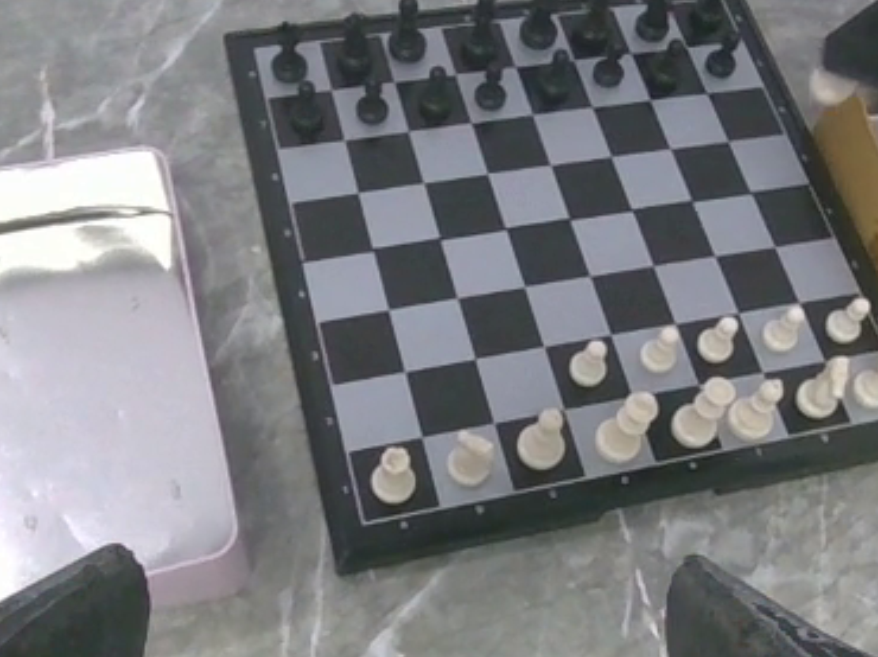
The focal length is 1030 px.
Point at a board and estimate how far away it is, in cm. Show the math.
Position in the image: (613, 214)
Edges: (281, 305), (833, 187)
Size in pixels = sqrt((833 - 281)^2 + (305 - 187)^2) = 564 px
Real size: about 28.0 cm
Distance from the camera = focal length * real size / size in pixels = 1030 * 28.0 / 564 = 51.1 cm
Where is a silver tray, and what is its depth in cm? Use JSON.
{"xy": [60, 437], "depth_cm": 43.4}
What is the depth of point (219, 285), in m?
0.47
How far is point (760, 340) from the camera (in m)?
0.47
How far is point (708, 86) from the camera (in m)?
0.53
